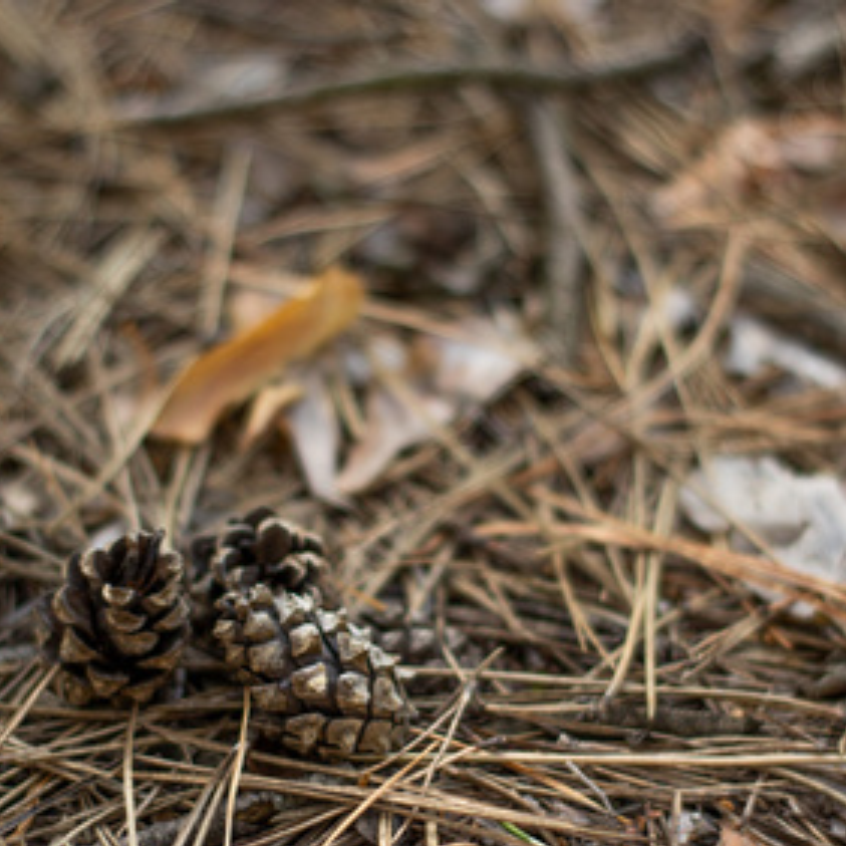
Which is nearer in depth, the small branch at pixel (413, 85) or the cluster of pine cone at pixel (236, 627)? Reply in plain English.

Looks like the cluster of pine cone.

What is the distance between the camera and the brown dry leaf at pixel (257, 356) (cm)? Reply in plain English.

The camera is 40.1 cm from the brown dry leaf at pixel (257, 356).

